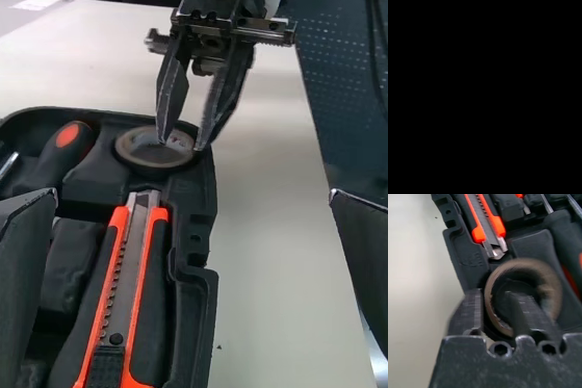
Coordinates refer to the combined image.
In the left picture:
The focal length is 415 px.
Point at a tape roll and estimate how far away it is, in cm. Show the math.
Pixel: (154, 149)
Edge pixels: (114, 145), (194, 155)
Size in pixels = sqrt((194 - 114)^2 + (155 - 145)^2) = 81 px
True size: about 4.9 cm
Distance = focal length * true size / size in pixels = 415 * 4.9 / 81 = 25.1 cm
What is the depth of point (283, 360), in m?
0.167
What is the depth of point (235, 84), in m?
0.249
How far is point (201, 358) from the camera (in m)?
0.141
